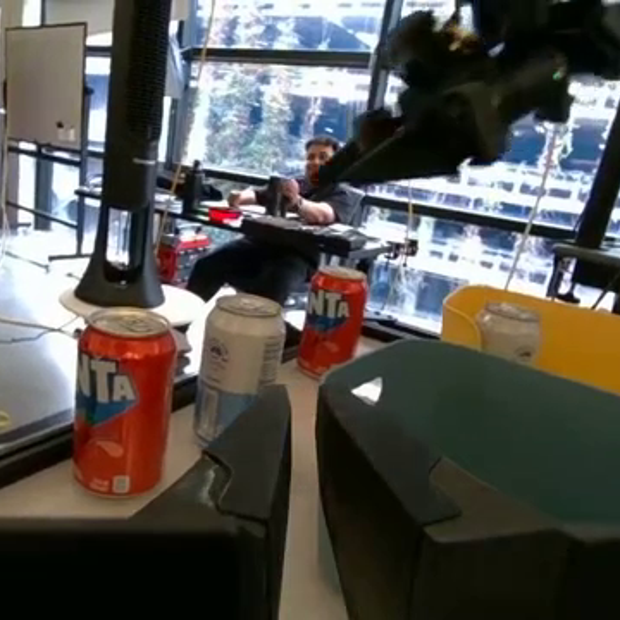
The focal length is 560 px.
Operator: Which side of the silver can near (245, 328), right or left from the camera's view, is farther from the red can near (126, 341) for a hand to reach in?
Robot: right
Operator: To help someone find the silver can near (245, 328), should I tell them to look right of the red can near (126, 341) in the image?
Robot: yes
